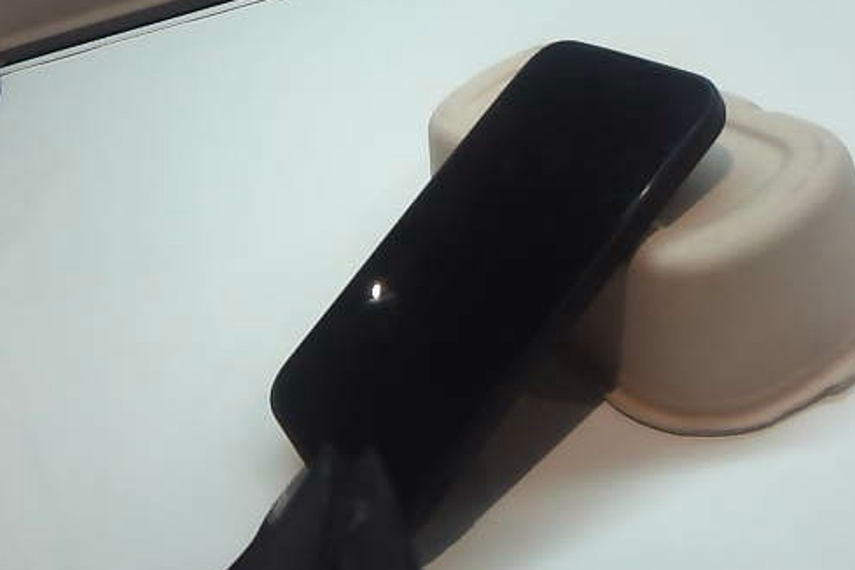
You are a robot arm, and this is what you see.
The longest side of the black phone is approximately 14.9 cm.
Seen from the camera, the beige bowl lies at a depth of 21.8 cm.
